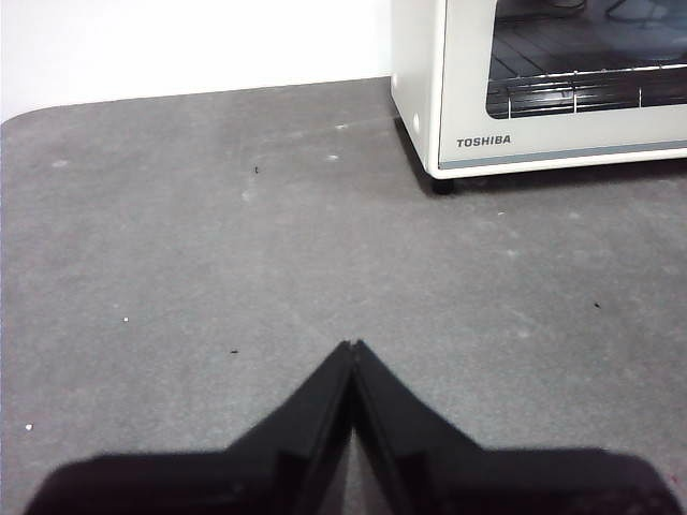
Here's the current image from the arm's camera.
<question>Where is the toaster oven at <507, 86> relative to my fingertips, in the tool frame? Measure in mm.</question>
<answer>right: 112 / up: 64 / forward: 259</answer>
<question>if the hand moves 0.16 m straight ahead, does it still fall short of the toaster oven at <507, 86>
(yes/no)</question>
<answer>Yes</answer>
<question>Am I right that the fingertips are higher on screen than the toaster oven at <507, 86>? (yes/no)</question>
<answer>No</answer>
